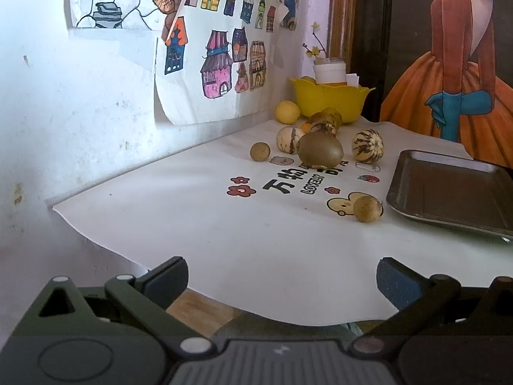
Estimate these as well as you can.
If I put my fingers on the left side of the small brown fruit near (367, 209), from the camera's view, are they between the small brown fruit near (367, 209) and the painting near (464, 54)?
No
Seen from the camera, does reaching the kiwi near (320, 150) from its left put the hand between the painting and the kiwi?
No
Photographed from the same distance, which would take up fewer pixels in the image, the kiwi or the small brown fruit near (367, 209)?
The small brown fruit
Which would be less likely to stick out past the edges of a small coaster if placed on it, the kiwi or the small brown fruit near (367, 209)?
The small brown fruit
